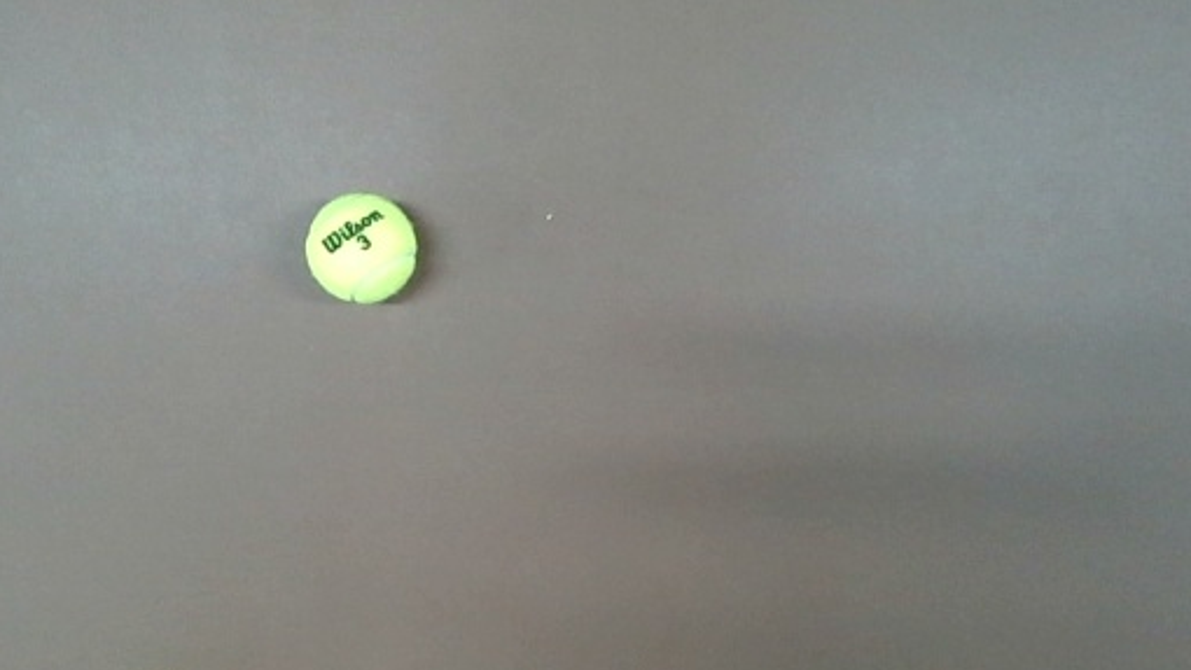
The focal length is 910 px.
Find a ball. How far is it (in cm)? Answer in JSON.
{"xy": [360, 248], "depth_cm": 54.9}
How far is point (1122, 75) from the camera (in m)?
0.592
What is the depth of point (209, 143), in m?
0.597
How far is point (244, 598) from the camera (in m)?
0.650
